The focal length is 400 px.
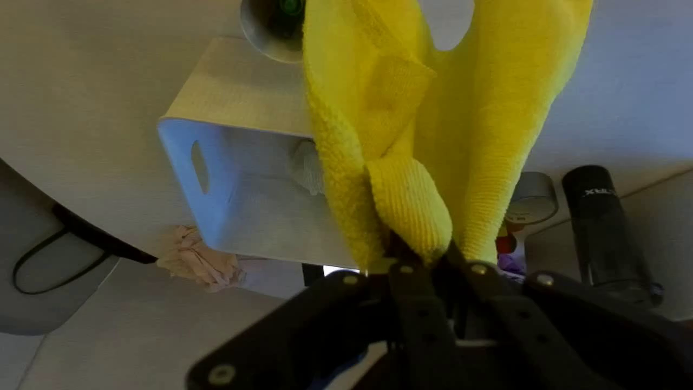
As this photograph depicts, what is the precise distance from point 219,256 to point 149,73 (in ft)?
1.572

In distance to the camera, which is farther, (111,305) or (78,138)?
(111,305)

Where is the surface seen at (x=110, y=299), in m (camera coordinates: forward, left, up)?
(2.141, 1.281, -0.549)

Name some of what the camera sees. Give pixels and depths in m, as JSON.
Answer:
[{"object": "grey cylinder", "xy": [533, 197], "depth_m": 0.643}]

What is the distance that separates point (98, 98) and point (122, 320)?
1.831m

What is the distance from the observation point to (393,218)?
14.3 cm

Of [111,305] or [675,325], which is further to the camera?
[111,305]

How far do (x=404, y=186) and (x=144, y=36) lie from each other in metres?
0.509

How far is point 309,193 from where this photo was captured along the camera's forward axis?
683 millimetres

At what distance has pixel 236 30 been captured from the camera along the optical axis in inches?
19.34

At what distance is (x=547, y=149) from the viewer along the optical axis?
0.606 m

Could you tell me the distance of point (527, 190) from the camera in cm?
64.4

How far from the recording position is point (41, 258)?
1.072m

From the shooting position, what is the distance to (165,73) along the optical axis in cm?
56.1

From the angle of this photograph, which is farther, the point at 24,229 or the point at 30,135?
the point at 24,229

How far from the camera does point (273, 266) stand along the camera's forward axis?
98.5 cm

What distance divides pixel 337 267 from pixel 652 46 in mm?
509

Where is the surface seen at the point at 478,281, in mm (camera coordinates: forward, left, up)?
(121, -40, -26)
